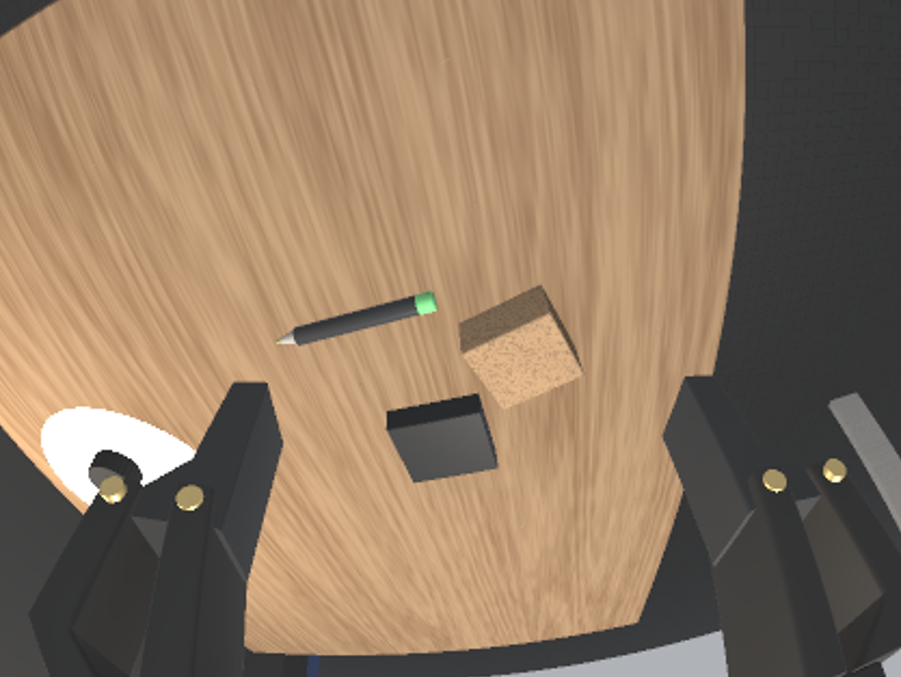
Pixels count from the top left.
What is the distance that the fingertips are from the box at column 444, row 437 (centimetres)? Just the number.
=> 32.3
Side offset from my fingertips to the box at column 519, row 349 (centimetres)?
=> right by 5.0
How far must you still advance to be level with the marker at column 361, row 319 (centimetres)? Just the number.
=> 21.9
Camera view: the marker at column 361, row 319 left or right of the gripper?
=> left
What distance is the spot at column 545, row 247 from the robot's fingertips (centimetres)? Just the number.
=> 25.1
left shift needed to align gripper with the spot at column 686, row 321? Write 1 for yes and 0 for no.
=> 0
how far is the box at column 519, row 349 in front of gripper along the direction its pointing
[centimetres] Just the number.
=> 19.9
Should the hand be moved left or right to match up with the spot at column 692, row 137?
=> right
